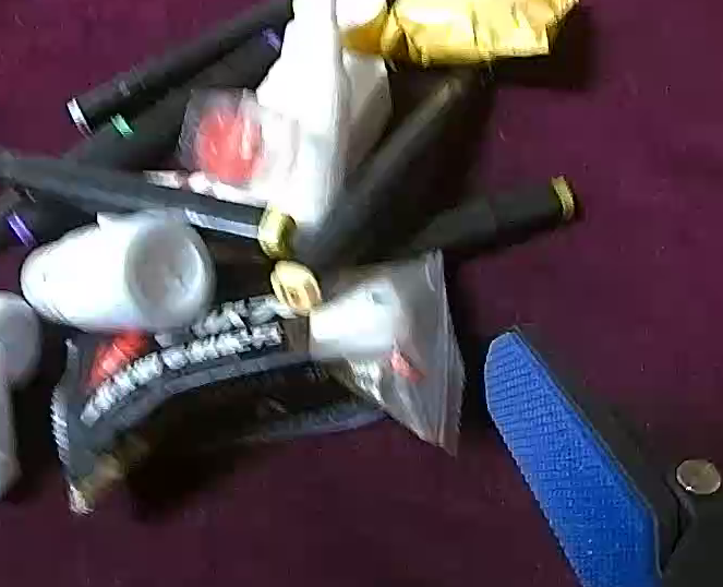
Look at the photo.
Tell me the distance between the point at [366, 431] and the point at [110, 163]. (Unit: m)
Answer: about 0.152m
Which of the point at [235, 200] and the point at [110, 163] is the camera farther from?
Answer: the point at [110, 163]
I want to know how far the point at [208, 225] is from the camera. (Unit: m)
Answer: about 0.191m
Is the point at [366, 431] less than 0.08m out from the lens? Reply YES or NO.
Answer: NO
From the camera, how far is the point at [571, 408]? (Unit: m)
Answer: about 0.093m
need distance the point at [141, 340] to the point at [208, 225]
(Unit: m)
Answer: about 0.039m
